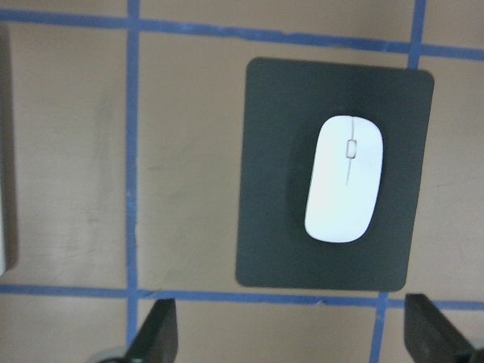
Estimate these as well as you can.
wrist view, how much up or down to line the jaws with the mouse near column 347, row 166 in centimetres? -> 4.3 centimetres up
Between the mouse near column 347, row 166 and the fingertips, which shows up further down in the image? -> the fingertips
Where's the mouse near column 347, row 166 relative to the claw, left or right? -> right
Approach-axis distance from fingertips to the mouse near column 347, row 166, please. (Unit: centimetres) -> 15.3 centimetres
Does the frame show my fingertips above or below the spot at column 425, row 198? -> below
